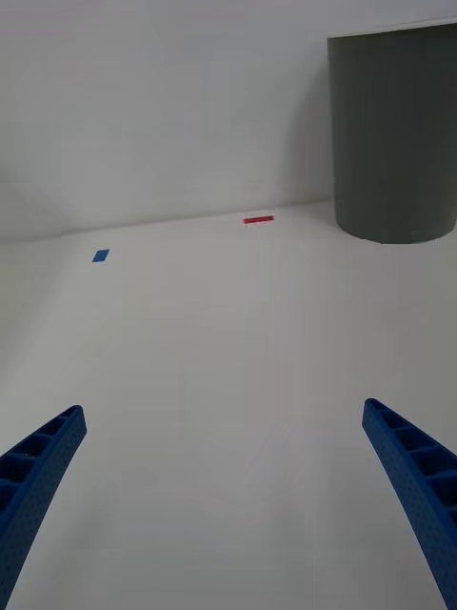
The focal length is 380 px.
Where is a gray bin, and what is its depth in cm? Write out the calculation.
Pixel: (394, 134)
Edge pixels: (392, 30), (392, 243)
Size in pixels = 243 - 30 = 213 px
Physical size ≈ 22.8 cm
Depth = focal length · physical size / size in pixels = 380 · 22.8 / 213 = 40.7 cm
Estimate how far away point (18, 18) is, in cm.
46.4
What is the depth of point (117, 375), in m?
0.34
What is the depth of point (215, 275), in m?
0.47
